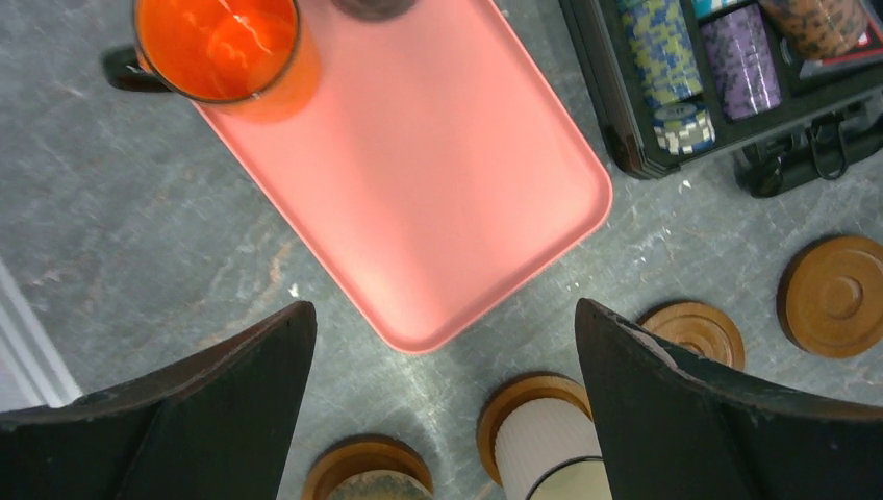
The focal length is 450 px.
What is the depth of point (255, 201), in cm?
34.5
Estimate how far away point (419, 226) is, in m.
0.356
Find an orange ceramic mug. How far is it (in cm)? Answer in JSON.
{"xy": [224, 47], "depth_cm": 32.1}
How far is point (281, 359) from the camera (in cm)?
11.7
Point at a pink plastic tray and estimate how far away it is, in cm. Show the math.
Location: (437, 188)
Endpoints: (298, 235), (527, 51)
Apparent span = sqrt((527 - 298)**2 + (235 - 51)**2) = 294 px
Actual span ~ 22.3 cm
Depth = focal length * actual span / apparent span = 450 * 22.3 / 294 = 34.1 cm
